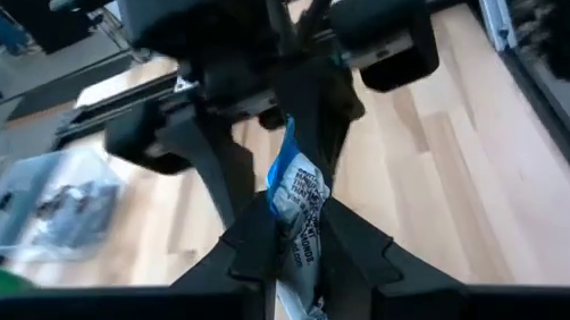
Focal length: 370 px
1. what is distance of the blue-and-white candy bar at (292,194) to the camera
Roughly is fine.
10 cm
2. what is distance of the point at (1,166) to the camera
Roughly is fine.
265 cm
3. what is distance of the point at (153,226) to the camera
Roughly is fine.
46 cm
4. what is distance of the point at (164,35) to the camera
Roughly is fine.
16 cm
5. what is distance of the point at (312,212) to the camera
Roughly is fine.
10 cm
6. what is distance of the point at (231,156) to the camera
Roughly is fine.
20 cm
